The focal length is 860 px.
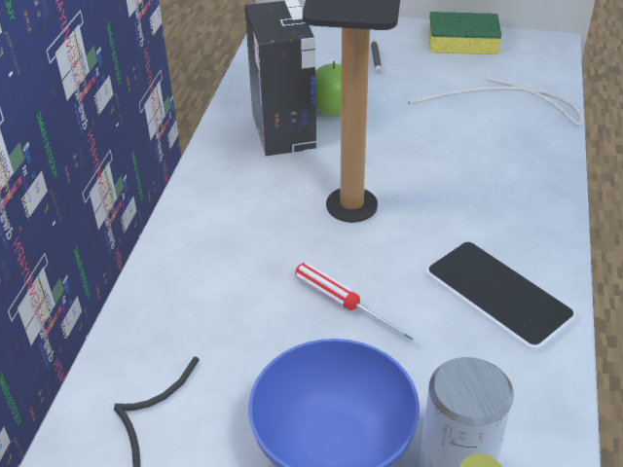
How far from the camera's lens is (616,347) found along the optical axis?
5.480 feet

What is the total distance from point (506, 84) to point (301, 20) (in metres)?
0.340

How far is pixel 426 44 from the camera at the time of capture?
4.225 ft

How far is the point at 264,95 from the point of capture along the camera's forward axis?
3.371ft

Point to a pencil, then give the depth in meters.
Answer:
(376, 57), 1.242 meters

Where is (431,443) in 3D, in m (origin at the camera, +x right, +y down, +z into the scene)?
(0.096, 0.168, 0.689)

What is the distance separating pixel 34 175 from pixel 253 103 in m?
0.291

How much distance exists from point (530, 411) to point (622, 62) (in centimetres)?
190.7

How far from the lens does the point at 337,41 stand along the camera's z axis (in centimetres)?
129.6

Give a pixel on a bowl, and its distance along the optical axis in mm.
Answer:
(334, 407), 797 mm

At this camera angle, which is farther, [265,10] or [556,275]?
[265,10]

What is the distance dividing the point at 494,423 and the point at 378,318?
9.41 inches

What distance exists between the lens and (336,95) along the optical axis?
1108 mm

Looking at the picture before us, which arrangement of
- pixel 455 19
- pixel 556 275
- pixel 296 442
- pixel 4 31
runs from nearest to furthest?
1. pixel 296 442
2. pixel 556 275
3. pixel 4 31
4. pixel 455 19

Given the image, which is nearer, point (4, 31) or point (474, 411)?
point (474, 411)

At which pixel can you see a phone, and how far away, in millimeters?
(501,295), 893 millimeters

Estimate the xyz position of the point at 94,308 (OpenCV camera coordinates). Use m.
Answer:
(-0.334, 0.116, 1.347)

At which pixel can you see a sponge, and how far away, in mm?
(464,33), 1245 mm

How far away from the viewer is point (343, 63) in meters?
0.877

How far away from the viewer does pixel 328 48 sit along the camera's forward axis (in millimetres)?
1282

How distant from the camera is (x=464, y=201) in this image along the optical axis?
3.339 ft
